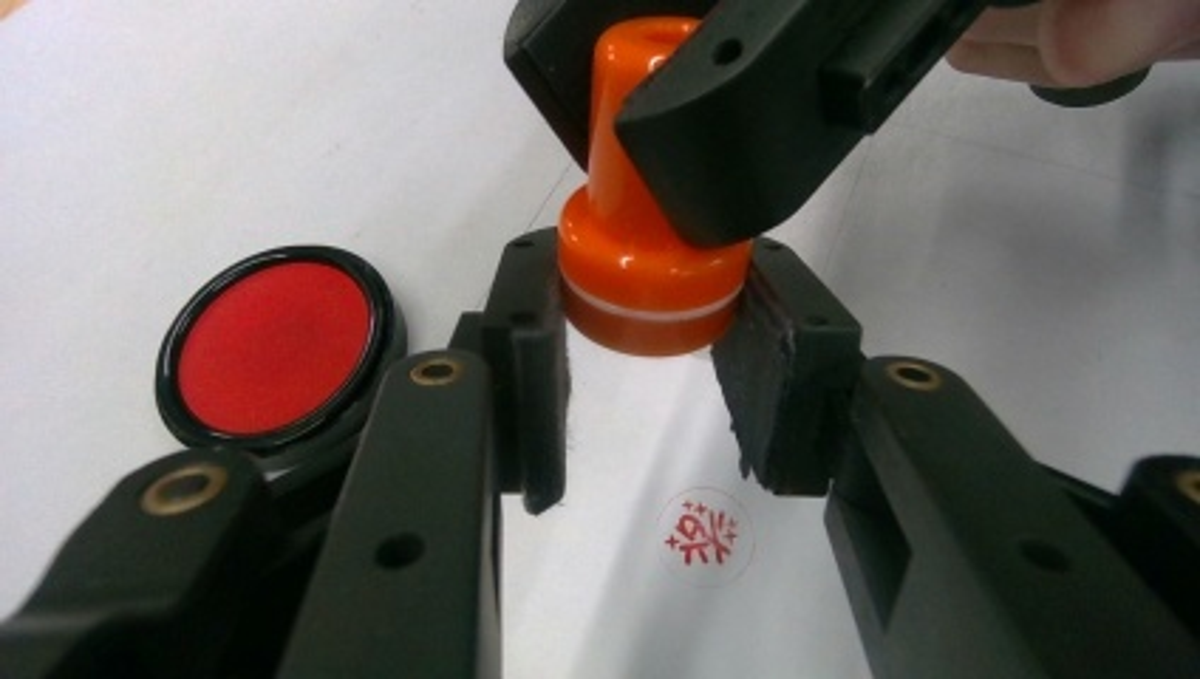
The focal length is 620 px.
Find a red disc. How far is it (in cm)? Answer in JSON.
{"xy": [275, 338], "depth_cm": 17.5}
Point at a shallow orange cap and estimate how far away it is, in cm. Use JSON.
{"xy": [652, 287], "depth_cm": 7.9}
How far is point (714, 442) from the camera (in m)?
0.16
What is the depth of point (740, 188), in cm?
6.5
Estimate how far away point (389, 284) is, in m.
0.20
